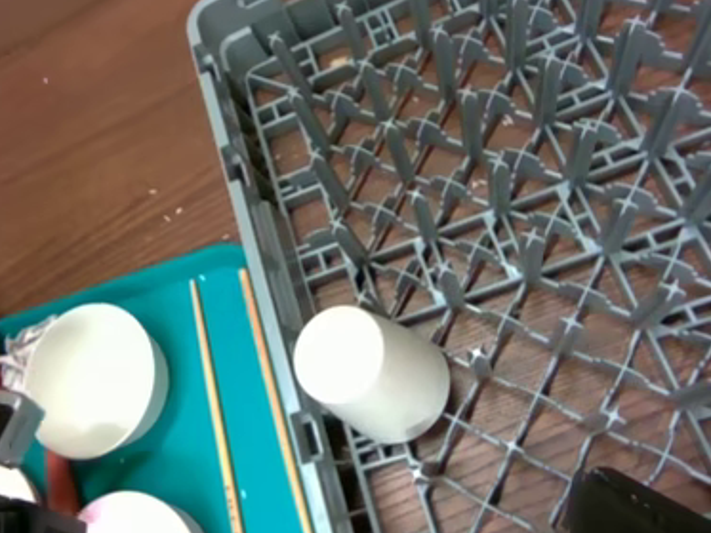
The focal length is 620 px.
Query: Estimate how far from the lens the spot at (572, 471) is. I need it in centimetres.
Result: I'd estimate 40.4 cm.
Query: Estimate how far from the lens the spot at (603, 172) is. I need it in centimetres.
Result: I'd estimate 44.8 cm.
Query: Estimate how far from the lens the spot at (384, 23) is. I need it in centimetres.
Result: I'd estimate 52.3 cm.
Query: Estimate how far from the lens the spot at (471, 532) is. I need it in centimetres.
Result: I'd estimate 39.6 cm.
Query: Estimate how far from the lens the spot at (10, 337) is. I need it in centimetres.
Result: I'd estimate 53.0 cm.
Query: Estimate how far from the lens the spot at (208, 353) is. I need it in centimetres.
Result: I'd estimate 48.7 cm.
